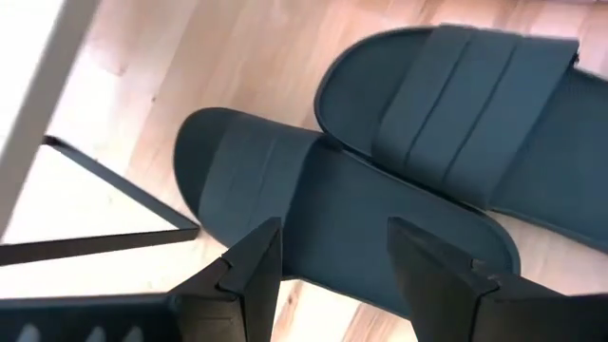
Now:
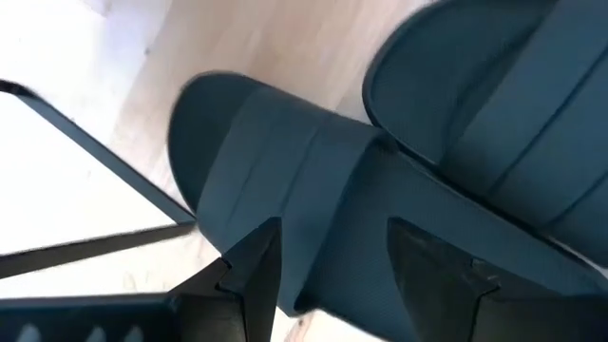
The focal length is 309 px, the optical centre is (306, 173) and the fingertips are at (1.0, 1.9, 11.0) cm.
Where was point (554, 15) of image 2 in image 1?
[427, 43]
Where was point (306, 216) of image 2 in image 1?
[274, 202]
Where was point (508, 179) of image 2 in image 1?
[411, 155]
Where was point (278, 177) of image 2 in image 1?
[254, 177]
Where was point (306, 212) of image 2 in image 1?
[274, 199]
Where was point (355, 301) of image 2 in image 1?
[327, 269]
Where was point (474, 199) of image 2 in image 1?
[400, 177]
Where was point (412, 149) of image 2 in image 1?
[353, 147]
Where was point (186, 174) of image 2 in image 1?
[189, 186]
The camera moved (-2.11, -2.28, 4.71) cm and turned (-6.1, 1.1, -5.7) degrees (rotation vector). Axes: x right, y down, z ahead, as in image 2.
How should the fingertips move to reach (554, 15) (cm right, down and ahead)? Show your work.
Match in image 1: (427, 43)
Lens distortion: small
Corrected for the turn = (427, 43) rotated by (6.1, -1.1, 5.7) degrees = (441, 17)
Disparity in x = 441 - 554 = -113 px
Pixels from centre = 441 - 306 = 135 px
Depth = (focal length × move right - pixels from centre × move ahead) / disparity = (309 × (-2.11) - 135 × 4.71) / (-113) = (-651.99 - 635.85) / (-113) = -1287.84 / (-113) = 11.4 cm
Right of the camera ≈ 9.3 cm
Down from the camera ≈ -5.9 cm
From the fingertips = (right, down, depth) - fingertips = (9.3, -5.9, 11.4) - (1.0, 1.9, 11.0) = (8.3, -7.8, 0.4) cm
Between the fingers? no
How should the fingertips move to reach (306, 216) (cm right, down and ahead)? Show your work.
Match in image 1: (274, 202)
Lens distortion: small
Corrected for the turn = (274, 202) rotated by (6.1, -1.1, 5.7) degrees = (267, 165)
Disparity in y = 165 - 216 = -51 px
Pixels from centre = 165 - 173 = -8 px
Depth = (focal length × move down - pixels from centre × move ahead) / disparity = (309 × (-2.28) - (-8) × 4.71) / (-51) = (-704.52 - (-37.68)) / (-51) = -666.84 / (-51) = 13.1 cm
Right of the camera = (x - centre x) × depth / focal length = (306 - 306) × 13.1 / 309 = 0.0 cm
Down from the camera = (y - centre y) × depth / focal length = (216 - 173) × 13.1 / 309 = 1.8 cm
From the fingertips = (right, down, depth) - fingertips = (0.0, 1.8, 13.1) - (1.0, 1.9, 11.0) = (-1.0, -0.1, 2.1) cm
Between the fingers? no
